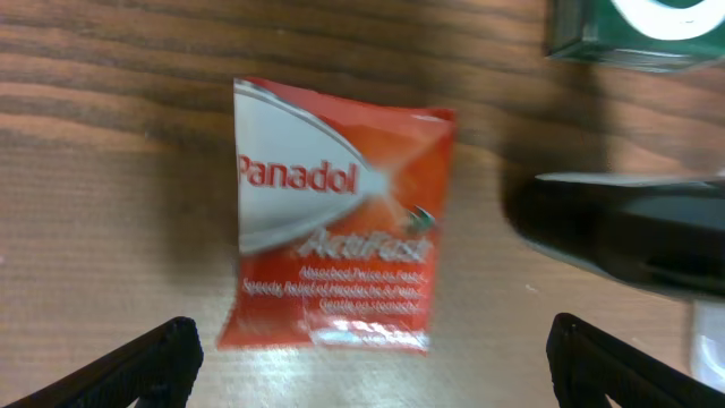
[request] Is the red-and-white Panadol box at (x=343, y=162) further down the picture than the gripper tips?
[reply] No.
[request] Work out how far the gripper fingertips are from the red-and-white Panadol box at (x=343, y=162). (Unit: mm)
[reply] Looks like 49 mm.
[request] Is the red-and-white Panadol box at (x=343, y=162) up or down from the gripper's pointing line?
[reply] The gripper should go up.
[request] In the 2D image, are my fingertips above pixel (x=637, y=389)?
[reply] Yes.
